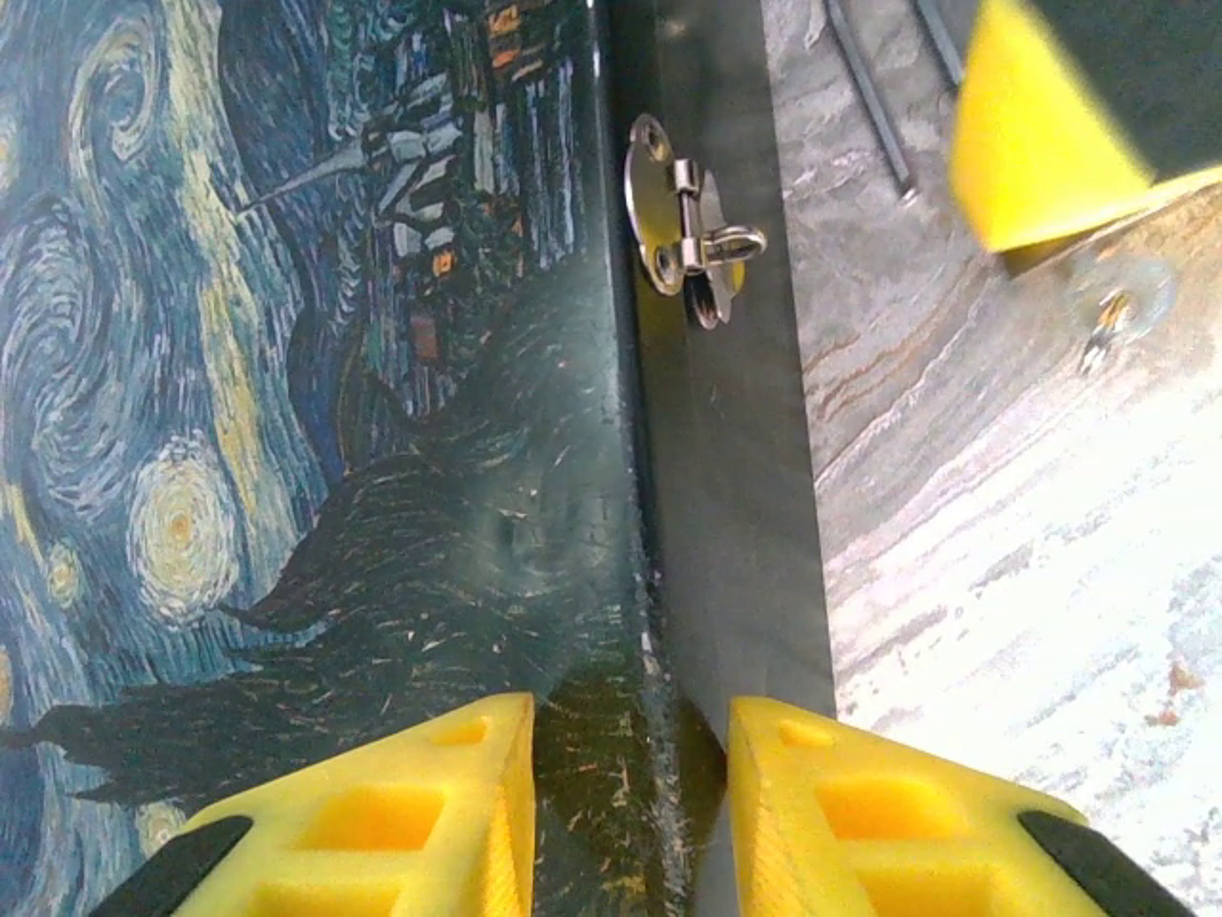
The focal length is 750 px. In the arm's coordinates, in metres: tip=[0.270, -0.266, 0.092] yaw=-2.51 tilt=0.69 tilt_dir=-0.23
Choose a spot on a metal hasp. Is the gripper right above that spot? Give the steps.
Metal hasp: pixel (694, 256)
Where the gripper would land: (630, 741)
Gap right in the image ≈ 0.008 m
Gap up in the image ≈ 0.061 m
Image right, in the arm's axes = (cos(yaw), sin(yaw)) = (cos(-2.51), sin(-2.51)) = (-0.807, -0.590)
Image up, in the arm's axes = (-sin(yaw), cos(yaw)) = (0.590, -0.807)
Move = gap right × image right + gap up × image up = 0.008 × (-0.807, -0.590) + 0.061 × (0.590, -0.807) = (0.030, -0.054) m
New position = tip + move = (0.270, -0.266) + (0.030, -0.054) = (0.300, -0.320) m
Distance to move = √(0.030² + (-0.054)²) = 0.062 m
Lined up (within 0.02 m)? 0.062 ≥ 0.02, so no
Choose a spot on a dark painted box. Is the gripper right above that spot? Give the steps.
Dark painted box: pixel (371, 453)
Where the gripper would land: (630, 741)
Gap right in the image ≈ -0.033 m
Gap up in the image ≈ 0.036 m
Image right, in the arm's axes = (cos(yaw), sin(yaw)) = (cos(-2.51), sin(-2.51)) = (-0.807, -0.590)
Image up, in the arm's axes = (-sin(yaw), cos(yaw)) = (0.590, -0.807)
Move = gap right × image right + gap up × image up = -0.033 × (-0.807, -0.590) + 0.036 × (0.590, -0.807) = (0.048, -0.010) m
New position = tip + move = (0.270, -0.266) + (0.048, -0.010) = (0.318, -0.276) m
Distance to move = √(0.048² + (-0.010)²) = 0.049 m
Lined up (within 0.02 m)? 0.049 ≥ 0.02, so no
